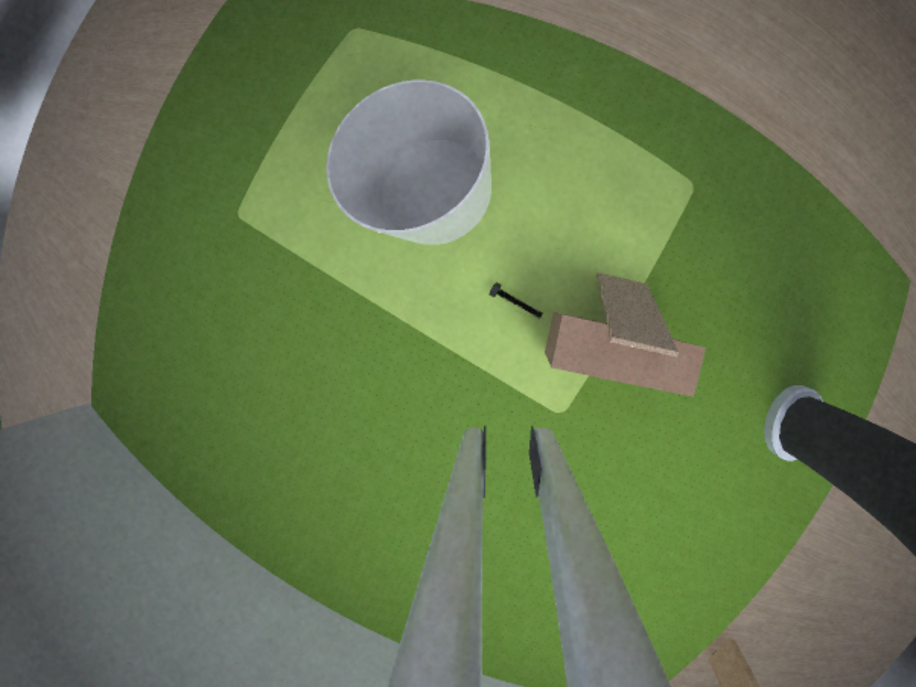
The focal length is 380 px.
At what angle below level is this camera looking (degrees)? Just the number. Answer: 79
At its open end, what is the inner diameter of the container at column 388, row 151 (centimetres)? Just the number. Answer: 12.5
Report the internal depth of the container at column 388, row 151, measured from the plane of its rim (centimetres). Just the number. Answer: 10.7
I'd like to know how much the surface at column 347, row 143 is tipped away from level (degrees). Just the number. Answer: 87
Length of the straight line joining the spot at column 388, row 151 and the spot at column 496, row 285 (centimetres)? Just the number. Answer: 17.5
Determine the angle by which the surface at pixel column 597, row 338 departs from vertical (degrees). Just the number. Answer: 90
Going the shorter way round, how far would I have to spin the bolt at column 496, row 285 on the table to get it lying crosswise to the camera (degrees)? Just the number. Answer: 29
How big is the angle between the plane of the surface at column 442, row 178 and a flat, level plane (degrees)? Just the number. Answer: 0
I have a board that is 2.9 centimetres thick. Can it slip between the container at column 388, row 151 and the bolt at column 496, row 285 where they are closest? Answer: Yes.
